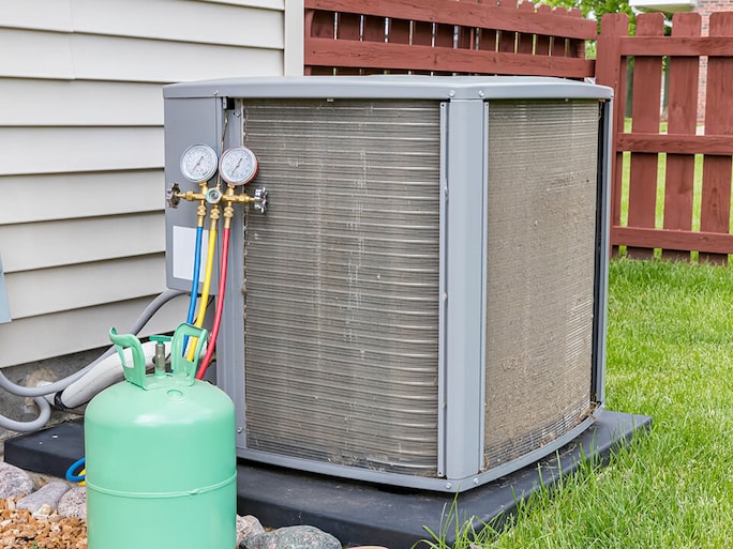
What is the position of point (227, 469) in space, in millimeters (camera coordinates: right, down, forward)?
(-282, 397, 2108)

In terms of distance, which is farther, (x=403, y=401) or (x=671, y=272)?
(x=671, y=272)

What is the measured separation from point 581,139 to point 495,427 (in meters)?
0.79

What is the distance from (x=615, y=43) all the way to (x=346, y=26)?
2726 millimetres

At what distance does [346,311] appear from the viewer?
2.39 meters

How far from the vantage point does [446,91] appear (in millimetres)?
2222

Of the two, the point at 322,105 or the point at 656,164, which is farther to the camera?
the point at 656,164

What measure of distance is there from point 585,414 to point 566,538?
0.75 m

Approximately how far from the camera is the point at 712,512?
2.33 m

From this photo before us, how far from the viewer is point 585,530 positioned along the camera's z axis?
2.22m

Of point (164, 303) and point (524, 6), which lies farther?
point (524, 6)

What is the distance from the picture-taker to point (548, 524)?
2290 millimetres

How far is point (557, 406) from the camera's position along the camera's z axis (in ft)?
8.88

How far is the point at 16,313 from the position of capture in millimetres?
2775

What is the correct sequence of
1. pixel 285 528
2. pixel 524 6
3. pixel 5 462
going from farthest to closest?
pixel 524 6 > pixel 5 462 > pixel 285 528

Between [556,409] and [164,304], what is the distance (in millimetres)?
1239

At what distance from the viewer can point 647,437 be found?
2.86 meters

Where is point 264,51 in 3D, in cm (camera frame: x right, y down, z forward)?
(-35, -76, 354)

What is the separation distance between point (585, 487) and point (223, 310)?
3.18 ft

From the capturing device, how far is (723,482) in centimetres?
256

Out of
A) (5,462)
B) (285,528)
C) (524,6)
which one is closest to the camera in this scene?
(285,528)

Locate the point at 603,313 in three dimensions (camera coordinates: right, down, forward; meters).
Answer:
(0.68, 0.11, 2.96)

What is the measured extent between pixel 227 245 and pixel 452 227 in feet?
1.79
